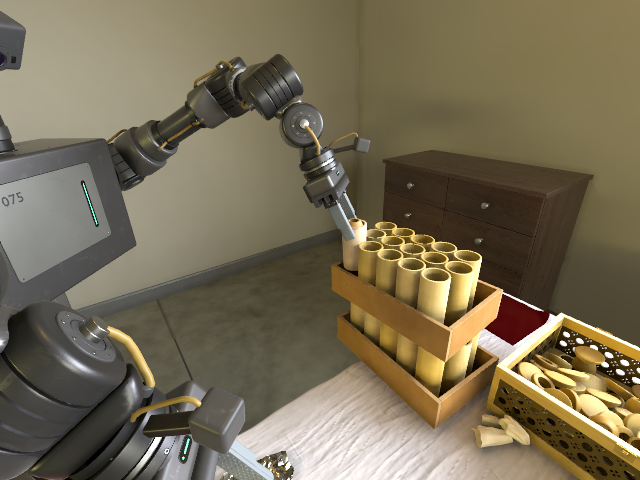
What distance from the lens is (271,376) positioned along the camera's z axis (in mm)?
1604

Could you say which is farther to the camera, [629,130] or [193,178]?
[193,178]

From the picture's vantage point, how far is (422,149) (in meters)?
2.26

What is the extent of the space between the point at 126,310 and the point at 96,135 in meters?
1.07

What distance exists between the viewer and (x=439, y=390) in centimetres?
58.3

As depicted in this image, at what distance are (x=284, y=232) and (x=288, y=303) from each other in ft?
2.30

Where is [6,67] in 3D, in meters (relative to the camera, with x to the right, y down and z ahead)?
(-0.512, -0.282, 0.542)

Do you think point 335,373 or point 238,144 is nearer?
point 335,373

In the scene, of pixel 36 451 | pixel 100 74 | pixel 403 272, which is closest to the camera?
pixel 36 451

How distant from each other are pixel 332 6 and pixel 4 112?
1973mm

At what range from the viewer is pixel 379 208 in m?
2.77

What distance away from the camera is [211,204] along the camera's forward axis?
223.4cm

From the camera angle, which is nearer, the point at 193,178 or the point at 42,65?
the point at 42,65

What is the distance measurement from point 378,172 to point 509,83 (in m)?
1.11

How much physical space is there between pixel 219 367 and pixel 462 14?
2269mm

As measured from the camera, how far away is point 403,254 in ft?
1.95

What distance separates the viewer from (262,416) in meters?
1.41

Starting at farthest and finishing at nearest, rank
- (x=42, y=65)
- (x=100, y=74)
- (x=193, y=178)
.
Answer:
(x=193, y=178) → (x=100, y=74) → (x=42, y=65)

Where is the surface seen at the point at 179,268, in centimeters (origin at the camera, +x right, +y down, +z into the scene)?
(-95.5, 19.4, 225.6)

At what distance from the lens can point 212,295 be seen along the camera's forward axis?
2.25 metres

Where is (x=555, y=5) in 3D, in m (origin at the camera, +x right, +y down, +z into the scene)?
(1.044, -1.040, 1.471)

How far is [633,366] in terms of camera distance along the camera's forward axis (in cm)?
57.3

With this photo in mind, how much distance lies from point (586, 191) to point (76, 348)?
197.3 centimetres
